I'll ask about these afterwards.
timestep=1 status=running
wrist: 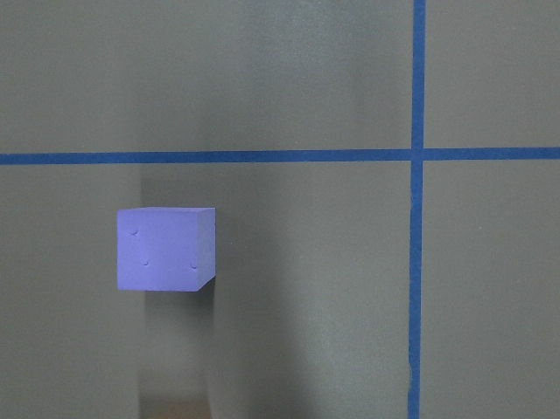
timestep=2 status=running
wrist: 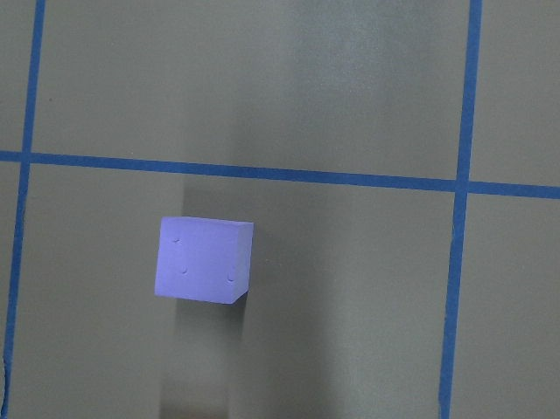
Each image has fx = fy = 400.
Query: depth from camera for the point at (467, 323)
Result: Roughly 0.334 m from the viewpoint.
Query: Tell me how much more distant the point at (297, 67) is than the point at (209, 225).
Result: 0.053 m, approximately.
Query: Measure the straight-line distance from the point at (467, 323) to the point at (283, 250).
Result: It's about 0.164 m.
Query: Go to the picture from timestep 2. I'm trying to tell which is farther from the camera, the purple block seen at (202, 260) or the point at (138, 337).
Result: My answer is the point at (138, 337).
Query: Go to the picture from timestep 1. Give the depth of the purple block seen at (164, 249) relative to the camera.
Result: 0.298 m from the camera.
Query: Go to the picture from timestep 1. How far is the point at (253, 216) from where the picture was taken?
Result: Roughly 0.352 m from the viewpoint.
